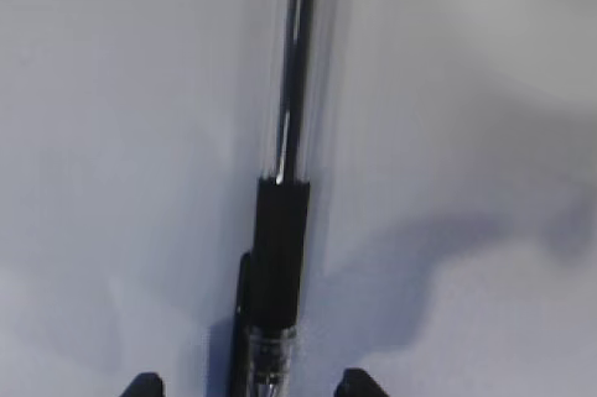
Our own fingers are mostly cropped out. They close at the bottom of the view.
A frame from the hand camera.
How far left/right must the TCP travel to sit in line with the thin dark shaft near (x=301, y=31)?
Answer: The sideways correction needed to align the end effector with the thin dark shaft near (x=301, y=31) is 11 mm right.
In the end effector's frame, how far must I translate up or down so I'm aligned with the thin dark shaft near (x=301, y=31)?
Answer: In the gripper frame, the vertical correction needed to align with the thin dark shaft near (x=301, y=31) is 65 mm up.
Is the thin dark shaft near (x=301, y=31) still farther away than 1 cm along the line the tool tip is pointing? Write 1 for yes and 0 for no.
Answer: 1
